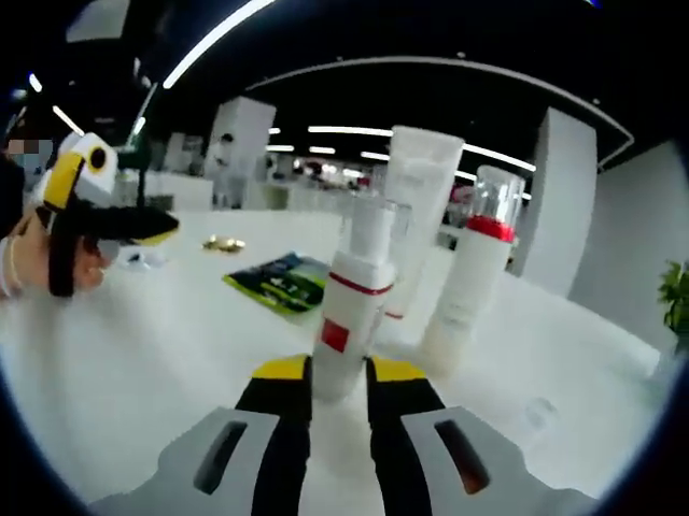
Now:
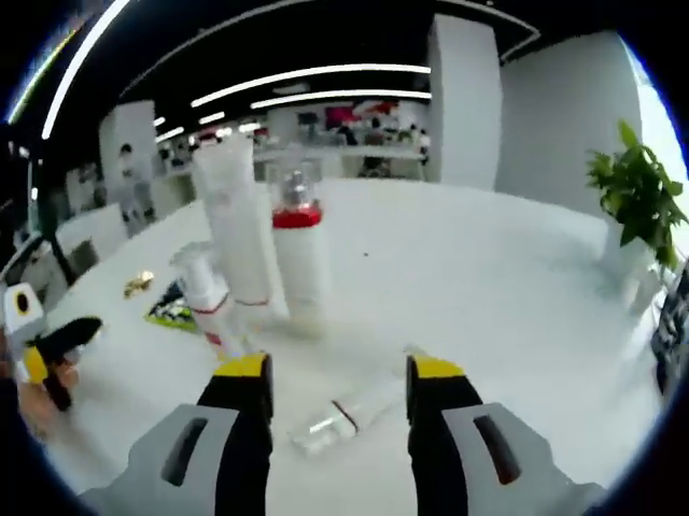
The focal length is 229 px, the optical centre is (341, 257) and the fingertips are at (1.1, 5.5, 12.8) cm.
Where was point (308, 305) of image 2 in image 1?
[460, 329]
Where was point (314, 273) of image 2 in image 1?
[486, 293]
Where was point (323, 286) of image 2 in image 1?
[482, 313]
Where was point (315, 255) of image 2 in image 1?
[495, 273]
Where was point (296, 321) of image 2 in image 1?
[429, 348]
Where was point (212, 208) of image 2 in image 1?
[397, 185]
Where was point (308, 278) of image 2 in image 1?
[478, 296]
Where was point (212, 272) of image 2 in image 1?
[390, 240]
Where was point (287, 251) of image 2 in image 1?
[470, 258]
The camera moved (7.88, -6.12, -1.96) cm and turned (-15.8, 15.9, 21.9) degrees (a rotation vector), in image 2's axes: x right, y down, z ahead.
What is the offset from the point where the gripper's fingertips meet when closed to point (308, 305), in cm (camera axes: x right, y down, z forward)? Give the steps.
Match in image 1: (460, 329)
Lens distortion: too large to triangulate
Estimated depth ≈ 19.7 cm
Right of the camera ≈ -2.9 cm
Down from the camera ≈ 4.3 cm
Offset = (right, down, depth) - fingertips = (-2.9, 4.3, 19.7) - (1.1, 5.5, 12.8) = (-4.0, -1.2, 6.9) cm
Would the fingertips close on that exact spot? no
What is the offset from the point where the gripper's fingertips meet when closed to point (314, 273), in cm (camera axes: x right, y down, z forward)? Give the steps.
Match in image 1: (486, 293)
Lens distortion: too large to triangulate
Estimated depth ≈ 18.3 cm
Right of the camera = (x - centre x) * depth / focal length = (314 - 341) * 18.3 / 229 = -2.2 cm
Down from the camera = (y - centre y) * depth / focal length = (273 - 257) * 18.3 / 229 = 1.3 cm
Offset = (right, down, depth) - fingertips = (-2.2, 1.3, 18.3) - (1.1, 5.5, 12.8) = (-3.3, -4.2, 5.5) cm
Would the fingertips close on that exact spot? no
